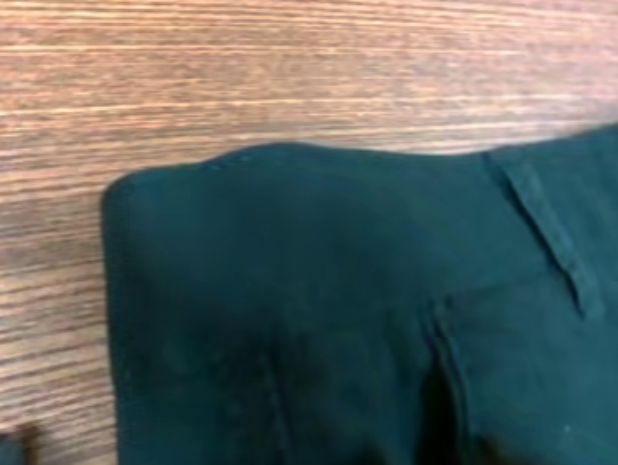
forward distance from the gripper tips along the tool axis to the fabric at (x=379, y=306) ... 4.0cm
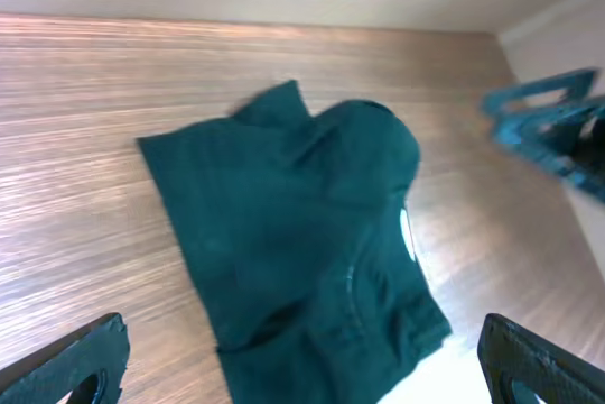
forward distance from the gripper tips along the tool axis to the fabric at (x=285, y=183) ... 26.1cm
